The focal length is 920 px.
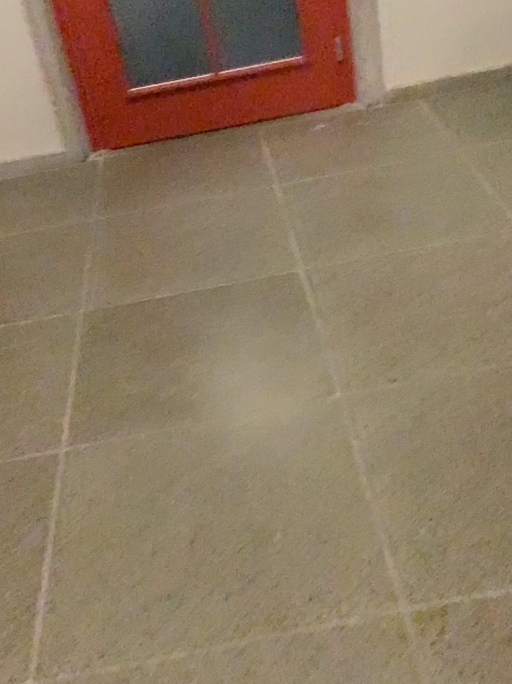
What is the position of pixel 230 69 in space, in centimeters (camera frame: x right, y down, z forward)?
(-11, -115, 385)

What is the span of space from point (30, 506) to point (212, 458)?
42cm

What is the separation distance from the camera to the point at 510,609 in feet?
5.40

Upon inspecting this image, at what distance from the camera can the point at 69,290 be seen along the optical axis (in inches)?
116

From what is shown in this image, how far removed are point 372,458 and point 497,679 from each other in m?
0.61

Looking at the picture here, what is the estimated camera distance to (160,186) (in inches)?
140

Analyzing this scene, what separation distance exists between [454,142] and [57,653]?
8.06 feet

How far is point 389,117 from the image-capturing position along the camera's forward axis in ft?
12.4

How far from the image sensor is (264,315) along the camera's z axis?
8.60 feet

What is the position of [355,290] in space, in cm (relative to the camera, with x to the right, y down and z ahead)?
(29, -15, 266)

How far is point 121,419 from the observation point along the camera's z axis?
7.59 feet

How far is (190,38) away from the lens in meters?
3.77

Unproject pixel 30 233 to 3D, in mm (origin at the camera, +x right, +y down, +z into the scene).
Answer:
(-825, -397, 3381)

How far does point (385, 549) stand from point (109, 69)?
8.62ft

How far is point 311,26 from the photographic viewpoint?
3.77m

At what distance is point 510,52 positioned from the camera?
12.7 ft
